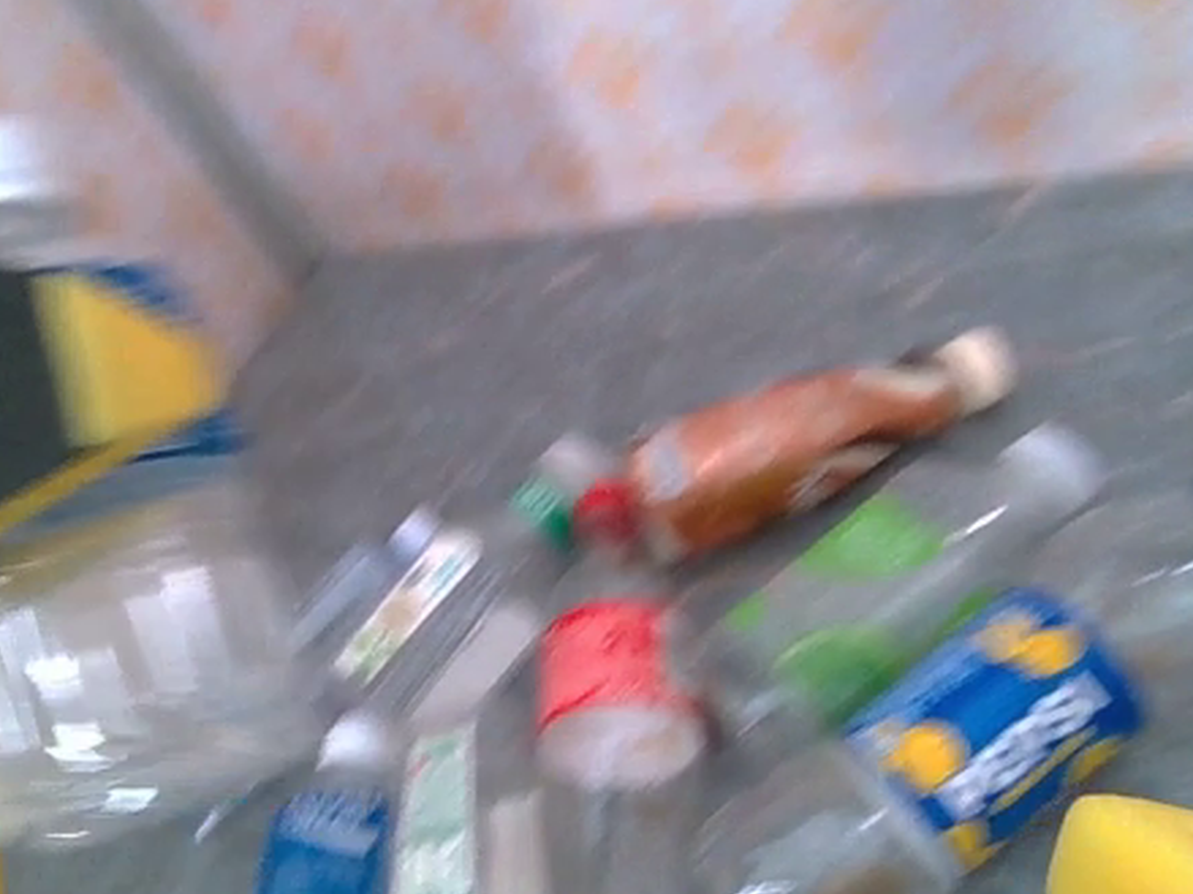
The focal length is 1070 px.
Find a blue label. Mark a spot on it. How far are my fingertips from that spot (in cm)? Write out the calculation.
Where the fingertips would meet: pixel (523, 847), depth ≈ 9.3 cm
Blue label: pixel (1017, 707), depth ≈ 31.2 cm
Forward = object depth − fingertip depth = 31.2 − 9.3 = 21.9 cm
Right of the fingertips ≈ 14.7 cm
Down from the fingertips ≈ 4.2 cm
Straight-line distance = √(forward² + right² + down²) = √(21.9² + 14.7² + 4.2²) = 26.7 cm
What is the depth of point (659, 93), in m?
0.636
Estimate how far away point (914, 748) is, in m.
0.316
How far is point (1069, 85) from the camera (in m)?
0.519
